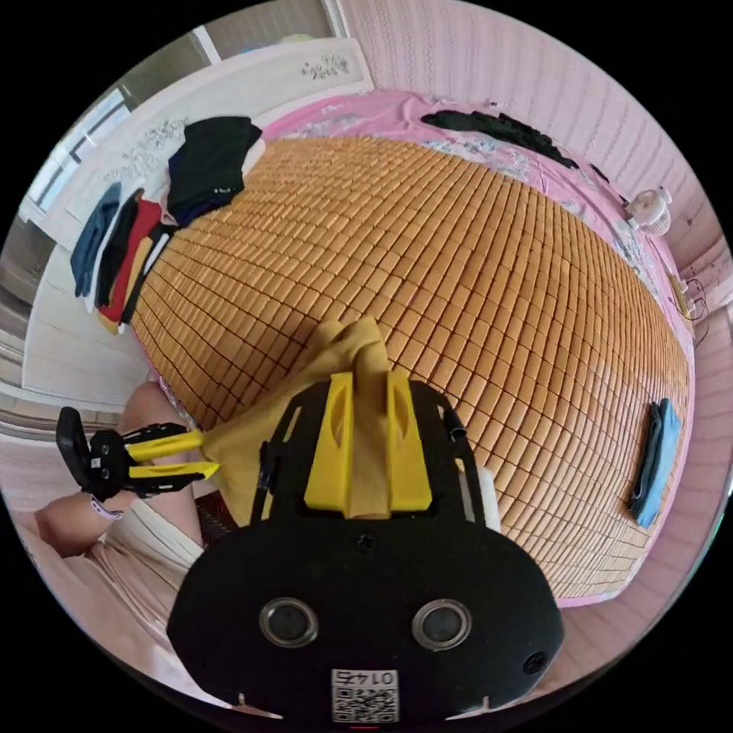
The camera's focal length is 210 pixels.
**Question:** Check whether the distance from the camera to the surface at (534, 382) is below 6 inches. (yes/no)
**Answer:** No.

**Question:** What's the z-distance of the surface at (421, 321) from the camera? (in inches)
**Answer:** 10.6 inches.

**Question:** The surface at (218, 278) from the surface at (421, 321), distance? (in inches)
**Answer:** 14.5 inches.

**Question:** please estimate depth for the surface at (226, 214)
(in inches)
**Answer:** 14.3 inches.

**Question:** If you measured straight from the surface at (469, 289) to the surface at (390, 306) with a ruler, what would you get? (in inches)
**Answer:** 4.8 inches.

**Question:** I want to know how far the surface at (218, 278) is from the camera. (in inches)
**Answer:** 12.5 inches.

